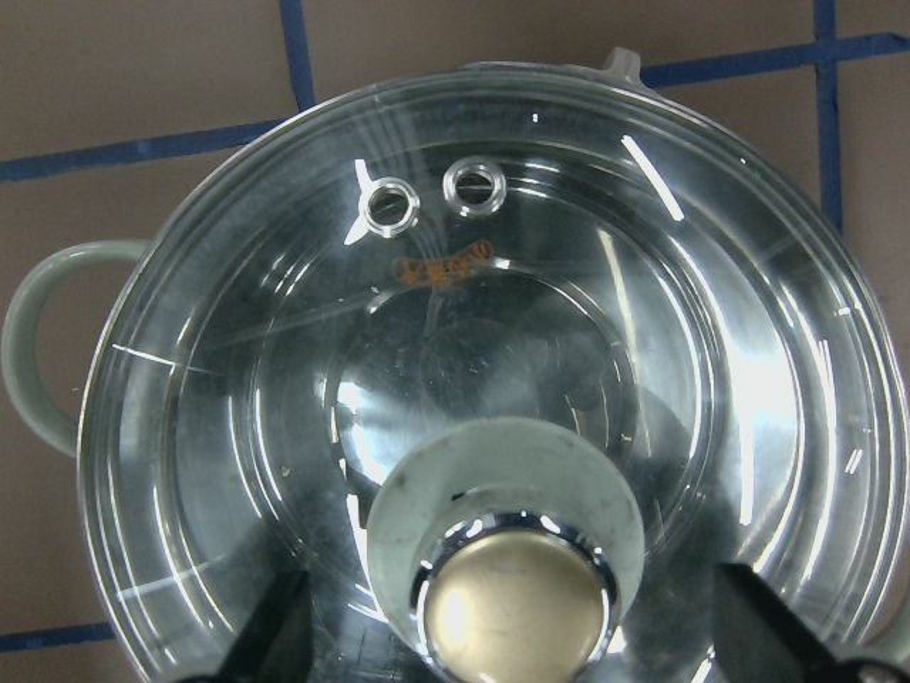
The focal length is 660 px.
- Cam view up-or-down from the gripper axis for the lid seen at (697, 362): up
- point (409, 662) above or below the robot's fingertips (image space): below
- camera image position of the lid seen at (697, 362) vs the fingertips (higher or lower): higher
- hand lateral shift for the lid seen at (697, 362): 8.3 centimetres right
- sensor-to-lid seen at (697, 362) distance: 26.1 centimetres
